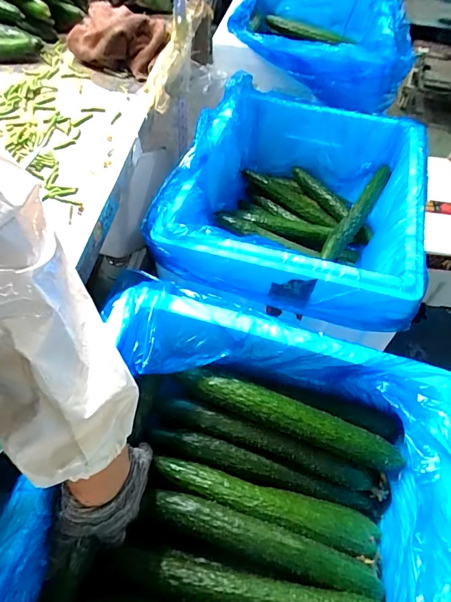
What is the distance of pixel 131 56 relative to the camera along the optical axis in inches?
28.10

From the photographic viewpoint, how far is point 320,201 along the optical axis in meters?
0.825

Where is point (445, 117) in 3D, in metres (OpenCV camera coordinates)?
(1.126, -0.937, 2.026)

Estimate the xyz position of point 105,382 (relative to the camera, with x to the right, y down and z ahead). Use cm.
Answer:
(-8.7, 5.9, 28.8)

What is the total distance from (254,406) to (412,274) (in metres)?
0.277

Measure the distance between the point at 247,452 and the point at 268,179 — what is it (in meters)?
0.575

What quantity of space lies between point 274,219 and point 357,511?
0.515 metres

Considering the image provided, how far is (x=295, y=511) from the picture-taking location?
0.415 meters

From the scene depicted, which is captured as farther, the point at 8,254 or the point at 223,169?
the point at 223,169

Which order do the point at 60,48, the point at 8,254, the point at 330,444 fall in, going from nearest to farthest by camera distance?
the point at 8,254 < the point at 330,444 < the point at 60,48

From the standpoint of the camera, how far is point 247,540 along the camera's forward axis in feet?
1.287

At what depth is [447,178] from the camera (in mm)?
1234

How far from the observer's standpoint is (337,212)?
802 mm

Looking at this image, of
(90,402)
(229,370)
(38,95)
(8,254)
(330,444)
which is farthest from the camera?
(38,95)

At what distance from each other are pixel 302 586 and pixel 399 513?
0.400ft

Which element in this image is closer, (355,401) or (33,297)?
(33,297)

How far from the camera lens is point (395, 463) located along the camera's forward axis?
0.427 metres

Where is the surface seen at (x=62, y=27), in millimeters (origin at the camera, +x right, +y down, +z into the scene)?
(-316, -531, 770)

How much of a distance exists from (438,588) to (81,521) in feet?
0.955

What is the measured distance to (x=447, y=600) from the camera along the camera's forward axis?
0.993ft

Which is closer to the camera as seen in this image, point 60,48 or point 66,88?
point 66,88

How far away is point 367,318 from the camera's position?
0.550m

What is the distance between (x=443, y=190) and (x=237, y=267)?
3.084ft
